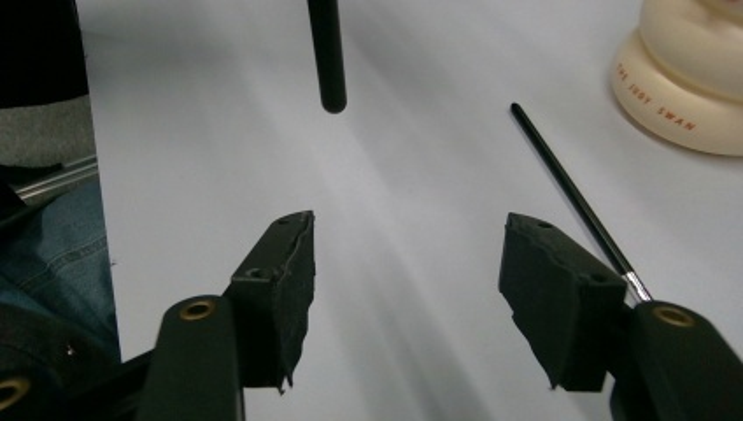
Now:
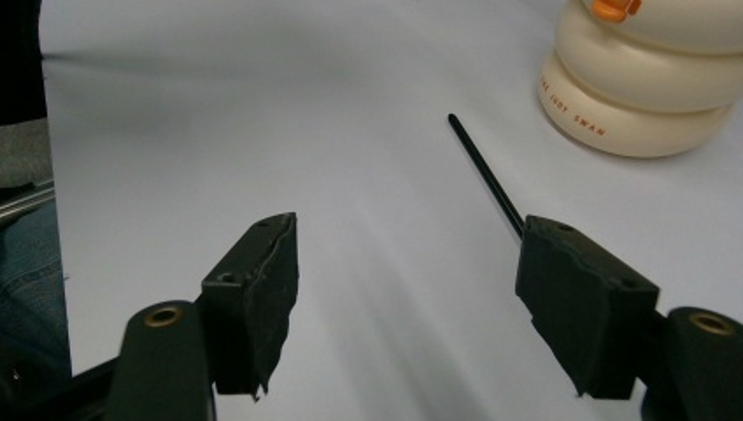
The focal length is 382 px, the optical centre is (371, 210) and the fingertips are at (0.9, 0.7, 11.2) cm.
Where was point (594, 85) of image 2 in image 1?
[685, 72]
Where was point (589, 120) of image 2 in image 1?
[676, 112]
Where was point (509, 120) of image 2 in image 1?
[578, 112]
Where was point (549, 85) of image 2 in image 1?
[628, 73]
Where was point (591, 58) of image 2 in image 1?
[684, 41]
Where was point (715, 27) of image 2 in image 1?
out of view
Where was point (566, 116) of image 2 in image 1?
[648, 109]
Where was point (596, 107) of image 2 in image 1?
[685, 98]
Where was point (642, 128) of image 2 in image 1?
[735, 122]
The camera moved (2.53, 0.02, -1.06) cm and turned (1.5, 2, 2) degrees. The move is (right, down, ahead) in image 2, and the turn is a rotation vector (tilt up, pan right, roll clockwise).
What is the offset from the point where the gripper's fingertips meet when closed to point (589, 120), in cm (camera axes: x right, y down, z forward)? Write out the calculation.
Match in image 1: (676, 112)
Lens distortion: small
Without the rotation = (676, 112) rotated by (-1.5, -2, -2) degrees = (650, 115)
Disparity in x = 650 - 589 = 61 px
Pixels from centre = 650 - 371 = 279 px
Depth = (focal length * move right - pixels from centre * move ahead) / disparity = (382 * 2.53 - 279 * (-1.06)) / 61 = (966.46 - (-295.74)) / 61 = 1262.2 / 61 = 20.7 cm
Right of the camera = (x - centre x) * depth / focal length = (589 - 371) * 20.7 / 382 = 11.8 cm
Down from the camera = (y - centre y) * depth / focal length = (120 - 210) * 20.7 / 382 = -4.9 cm
From the fingertips = (right, down, depth) - fingertips = (11.8, -4.9, 20.7) - (0.9, 0.7, 11.2) = (10.9, -5.6, 9.5) cm
Between the fingers? no
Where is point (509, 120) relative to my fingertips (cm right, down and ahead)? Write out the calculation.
Match in image 1: (578, 112)
Lens distortion: small
Without the rotation = (578, 112) rotated by (-1.5, -2, -2) degrees = (557, 117)
Disparity in x = 557 - 509 = 48 px
Pixels from centre = 557 - 371 = 186 px
Depth = (focal length * move right - pixels from centre * move ahead) / disparity = (382 * 2.53 - 186 * (-1.06)) / 48 = (966.46 - (-197.16)) / 48 = 1163.62 / 48 = 24.2 cm
Right of the camera = (x - centre x) * depth / focal length = (509 - 371) * 24.2 / 382 = 8.7 cm
Down from the camera = (y - centre y) * depth / focal length = (120 - 210) * 24.2 / 382 = -5.7 cm
From the fingertips = (right, down, depth) - fingertips = (8.7, -5.7, 24.2) - (0.9, 0.7, 11.2) = (7.8, -6.4, 13.0) cm
Between the fingers? no
